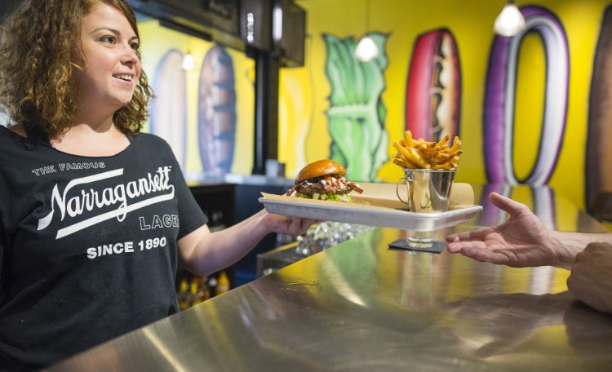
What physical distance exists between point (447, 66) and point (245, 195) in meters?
2.89

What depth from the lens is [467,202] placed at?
1.29 metres

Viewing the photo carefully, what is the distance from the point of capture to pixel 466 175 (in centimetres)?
545

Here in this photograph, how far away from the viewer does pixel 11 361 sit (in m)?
1.09

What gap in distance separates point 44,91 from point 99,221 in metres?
0.37

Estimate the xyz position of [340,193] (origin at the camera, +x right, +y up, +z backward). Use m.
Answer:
(0.11, -0.02, -1.39)

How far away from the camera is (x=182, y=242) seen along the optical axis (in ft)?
4.89

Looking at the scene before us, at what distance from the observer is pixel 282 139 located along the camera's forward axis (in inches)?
255

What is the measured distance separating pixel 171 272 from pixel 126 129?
1.57 ft

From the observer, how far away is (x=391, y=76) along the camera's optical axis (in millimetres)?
5773

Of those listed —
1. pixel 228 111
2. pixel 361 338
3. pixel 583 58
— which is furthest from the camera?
pixel 228 111

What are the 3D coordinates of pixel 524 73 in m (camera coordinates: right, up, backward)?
(2.47, 1.28, -5.08)

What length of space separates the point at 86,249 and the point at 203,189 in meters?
2.28

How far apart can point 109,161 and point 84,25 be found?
372mm

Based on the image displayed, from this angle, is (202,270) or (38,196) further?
(202,270)

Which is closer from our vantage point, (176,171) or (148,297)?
(148,297)

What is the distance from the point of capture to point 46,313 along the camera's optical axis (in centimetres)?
110

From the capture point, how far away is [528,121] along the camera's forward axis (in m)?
5.10

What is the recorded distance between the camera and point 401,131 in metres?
5.77

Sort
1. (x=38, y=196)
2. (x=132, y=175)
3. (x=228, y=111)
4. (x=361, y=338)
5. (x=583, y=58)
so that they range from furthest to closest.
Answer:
(x=228, y=111)
(x=583, y=58)
(x=132, y=175)
(x=38, y=196)
(x=361, y=338)

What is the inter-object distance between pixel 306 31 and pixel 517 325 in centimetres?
593

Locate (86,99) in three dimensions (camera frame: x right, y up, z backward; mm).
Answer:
(-612, 242, -1250)

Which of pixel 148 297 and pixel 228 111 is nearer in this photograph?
pixel 148 297
